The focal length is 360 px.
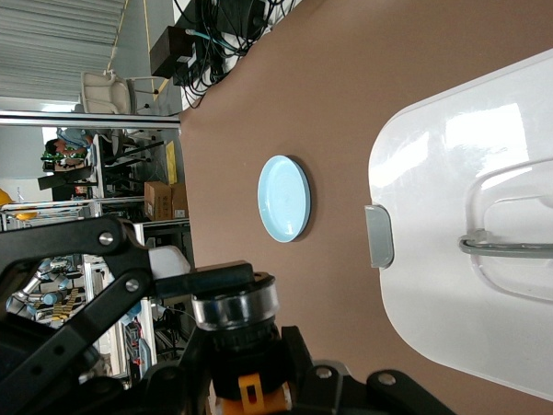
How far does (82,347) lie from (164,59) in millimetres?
1116

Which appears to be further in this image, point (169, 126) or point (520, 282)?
point (169, 126)

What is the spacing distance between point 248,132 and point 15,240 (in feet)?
2.647

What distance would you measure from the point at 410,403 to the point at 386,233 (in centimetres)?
27.3

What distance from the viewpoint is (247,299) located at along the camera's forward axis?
13.3 centimetres

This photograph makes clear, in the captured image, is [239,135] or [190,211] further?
[190,211]

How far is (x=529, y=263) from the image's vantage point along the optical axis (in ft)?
0.843

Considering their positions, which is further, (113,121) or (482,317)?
(113,121)

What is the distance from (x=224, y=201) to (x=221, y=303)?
94.4cm

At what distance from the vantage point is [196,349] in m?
0.134

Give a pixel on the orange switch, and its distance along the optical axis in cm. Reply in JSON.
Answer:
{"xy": [245, 389], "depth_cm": 12.7}

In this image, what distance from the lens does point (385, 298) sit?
1.203 ft

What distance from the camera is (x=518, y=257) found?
232 millimetres

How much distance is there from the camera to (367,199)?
58.3 centimetres

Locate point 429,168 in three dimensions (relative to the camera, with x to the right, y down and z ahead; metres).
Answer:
(0.136, -0.034, 0.318)

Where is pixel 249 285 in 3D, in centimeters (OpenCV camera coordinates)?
(-1.0, 3.0, 13.7)

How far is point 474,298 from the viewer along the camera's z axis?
292 mm

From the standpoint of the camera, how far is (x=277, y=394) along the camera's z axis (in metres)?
0.132
